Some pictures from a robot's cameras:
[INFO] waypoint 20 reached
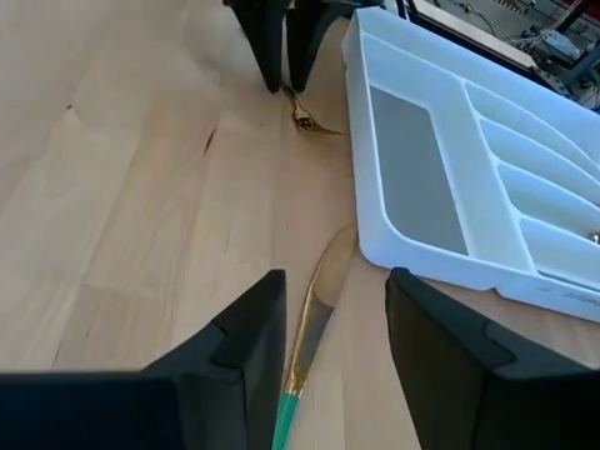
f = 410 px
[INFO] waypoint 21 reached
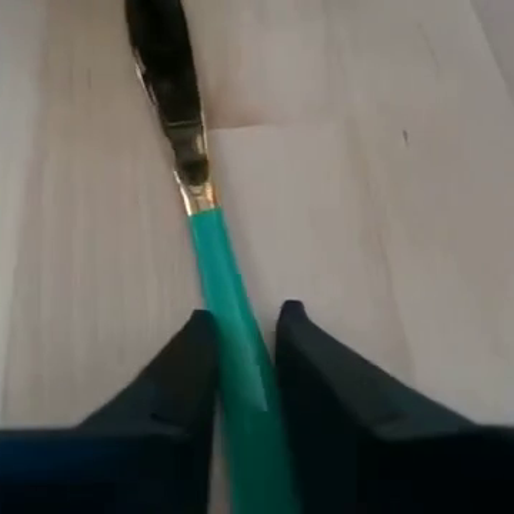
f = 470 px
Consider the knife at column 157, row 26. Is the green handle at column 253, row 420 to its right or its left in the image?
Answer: right
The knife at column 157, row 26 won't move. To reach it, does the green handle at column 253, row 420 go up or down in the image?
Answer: up
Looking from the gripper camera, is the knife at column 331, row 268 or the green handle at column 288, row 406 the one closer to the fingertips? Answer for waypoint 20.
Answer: green handle
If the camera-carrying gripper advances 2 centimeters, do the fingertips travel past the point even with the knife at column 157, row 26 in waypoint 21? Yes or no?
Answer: no
